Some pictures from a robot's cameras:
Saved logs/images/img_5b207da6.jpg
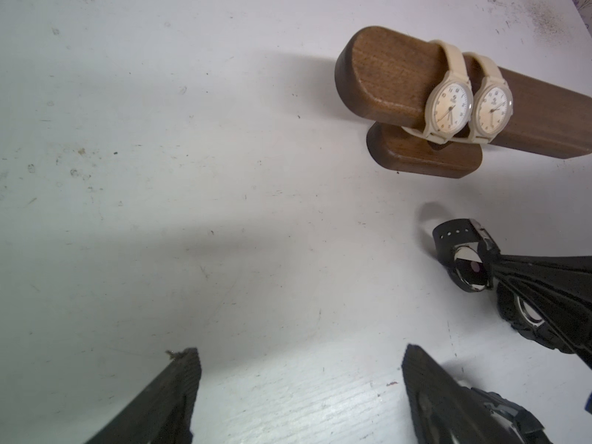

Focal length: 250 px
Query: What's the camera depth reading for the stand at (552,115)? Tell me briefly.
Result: 19.3cm.
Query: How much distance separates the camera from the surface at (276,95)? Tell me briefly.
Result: That's 22.3cm.
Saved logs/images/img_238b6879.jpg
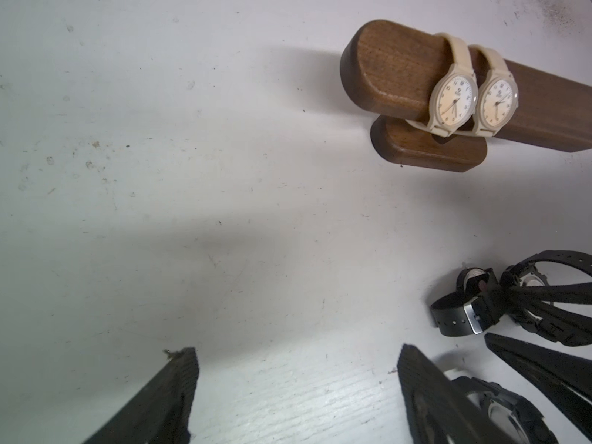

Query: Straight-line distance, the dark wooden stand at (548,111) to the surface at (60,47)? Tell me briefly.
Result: 37.3cm
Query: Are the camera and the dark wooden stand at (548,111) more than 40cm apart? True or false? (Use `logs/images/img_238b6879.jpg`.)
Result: False
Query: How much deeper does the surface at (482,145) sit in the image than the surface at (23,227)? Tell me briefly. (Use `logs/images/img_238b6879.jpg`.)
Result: 10.2cm behind.
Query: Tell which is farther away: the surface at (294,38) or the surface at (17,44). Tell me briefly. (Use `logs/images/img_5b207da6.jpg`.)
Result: The surface at (294,38) is more distant.
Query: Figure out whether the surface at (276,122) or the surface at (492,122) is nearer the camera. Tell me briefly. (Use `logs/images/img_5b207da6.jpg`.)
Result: That's the surface at (492,122).
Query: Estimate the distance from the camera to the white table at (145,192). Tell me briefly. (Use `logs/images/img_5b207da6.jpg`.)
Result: Somewhere near 17.3cm.
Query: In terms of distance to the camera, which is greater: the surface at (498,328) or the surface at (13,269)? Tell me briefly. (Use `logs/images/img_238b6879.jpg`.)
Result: It's the surface at (498,328).
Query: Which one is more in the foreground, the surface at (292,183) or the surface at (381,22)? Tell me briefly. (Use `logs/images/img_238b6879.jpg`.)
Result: The surface at (381,22) is closest.
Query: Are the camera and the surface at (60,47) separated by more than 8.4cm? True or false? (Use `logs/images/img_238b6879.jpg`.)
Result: True
